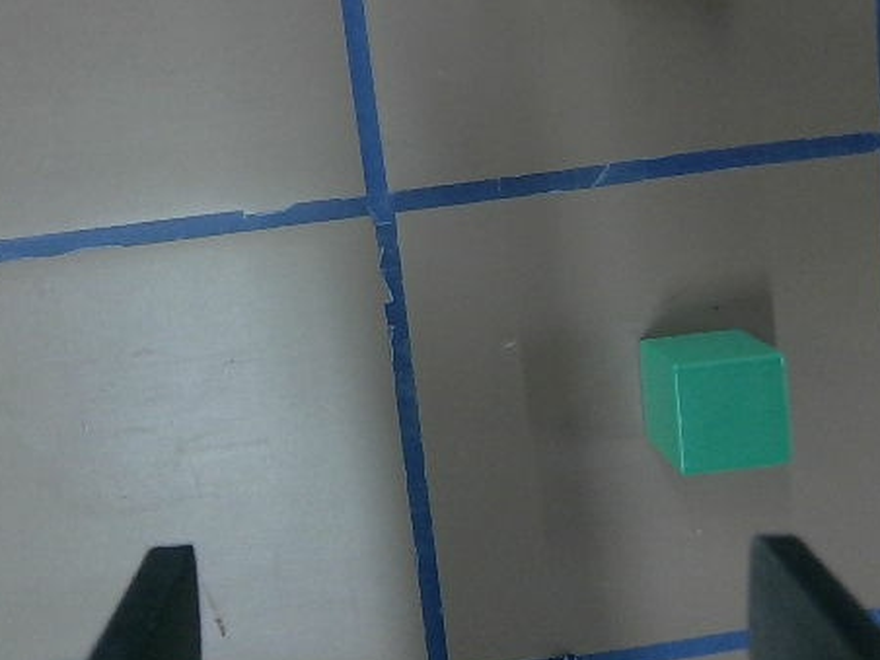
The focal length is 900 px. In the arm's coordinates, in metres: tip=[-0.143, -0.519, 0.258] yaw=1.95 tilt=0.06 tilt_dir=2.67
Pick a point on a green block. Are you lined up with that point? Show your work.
Green block: at (713, 388)
Spot straight below the gripper: (400, 318)
Error right in the image ≈ 0.132 m
Error up in the image ≈ -0.027 m
Image right, in the arm's axes = (cos(yaw), sin(yaw)) = (cos(1.95), sin(1.95)) = (-0.370, 0.929)
Image up, in the arm's axes = (-sin(yaw), cos(yaw)) = (-0.929, -0.370)
Move = error right · image right + error up · image up = 0.132 · (-0.370, 0.929) + (-0.027) · (-0.929, -0.370) = (-0.024, 0.133) m
Target = tip + move = (-0.143, -0.519) + (-0.024, 0.133) = (-0.167, -0.386) m
Length of the move = √((-0.024)² + 0.133²) = 0.135 m
Lined up (within 0.02 m)? 0.135 ≥ 0.02, so no
